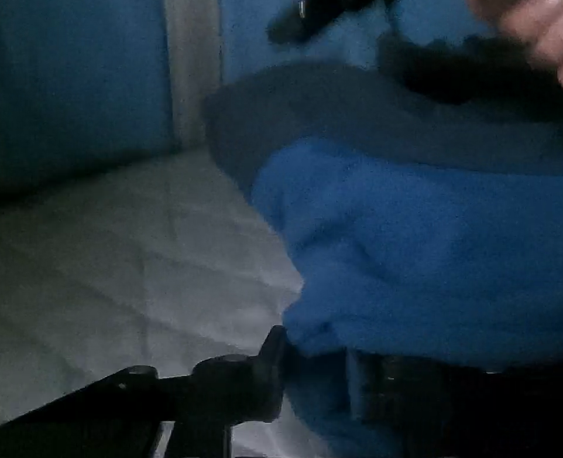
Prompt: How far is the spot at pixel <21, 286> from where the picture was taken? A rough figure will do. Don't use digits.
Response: ten inches

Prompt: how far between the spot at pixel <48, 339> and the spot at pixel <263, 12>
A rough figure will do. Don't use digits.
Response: twelve inches

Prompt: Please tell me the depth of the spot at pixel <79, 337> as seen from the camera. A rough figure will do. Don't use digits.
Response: eight inches

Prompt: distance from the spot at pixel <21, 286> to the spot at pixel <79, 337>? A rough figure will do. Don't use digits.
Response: three inches

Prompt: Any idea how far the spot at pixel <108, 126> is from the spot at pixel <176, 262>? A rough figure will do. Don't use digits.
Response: six inches

